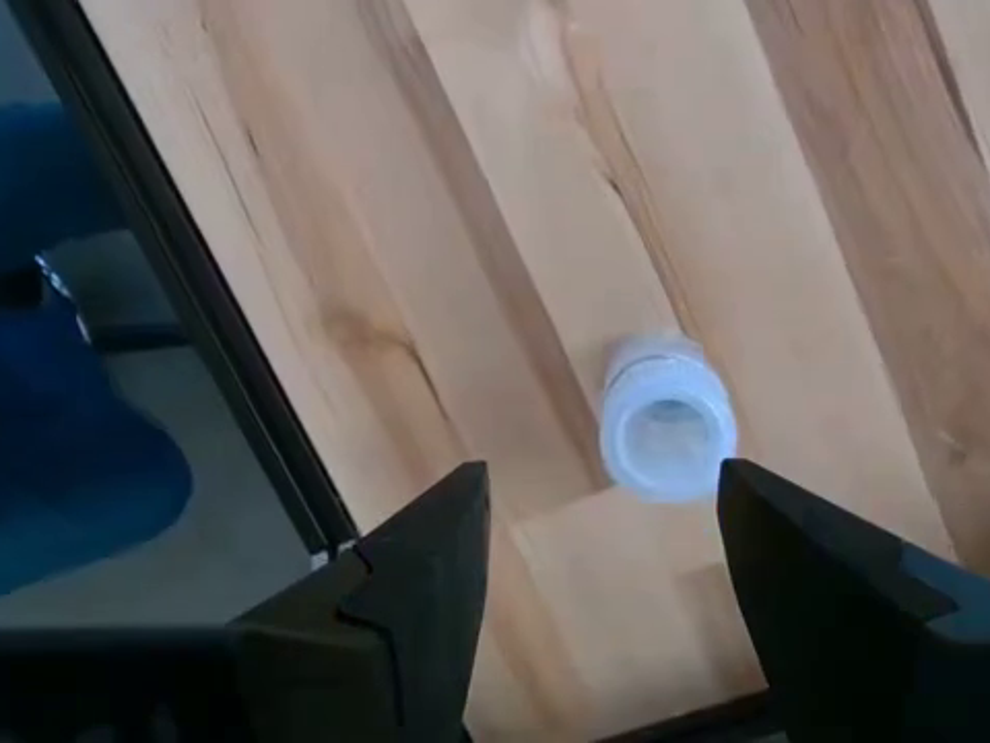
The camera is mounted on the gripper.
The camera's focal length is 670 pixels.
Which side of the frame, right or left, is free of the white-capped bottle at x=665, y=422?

left

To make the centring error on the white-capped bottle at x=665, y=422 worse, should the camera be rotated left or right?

left

